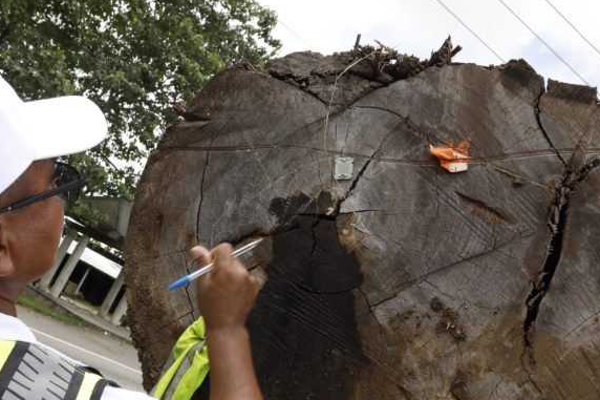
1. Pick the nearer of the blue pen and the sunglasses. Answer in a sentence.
The blue pen and the sunglasses differ in depth, and the closer of them is the sunglasses.
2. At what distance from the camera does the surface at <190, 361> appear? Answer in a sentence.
The distance from the camera to the surface at <190, 361> comes out to 1.26 m.
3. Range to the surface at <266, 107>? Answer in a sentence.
The surface at <266, 107> appears at a camera distance of 1.39 m.
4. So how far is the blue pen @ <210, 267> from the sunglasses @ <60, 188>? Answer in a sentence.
A straight line from the blue pen @ <210, 267> to the sunglasses @ <60, 188> would be 0.24 m long.
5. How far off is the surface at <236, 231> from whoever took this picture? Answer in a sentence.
The camera sees the surface at <236, 231> at a depth of 1.36 m.
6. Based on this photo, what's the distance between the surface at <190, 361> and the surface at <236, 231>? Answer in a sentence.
The segment joining the surface at <190, 361> and the surface at <236, 231> has a length of 0.22 m.
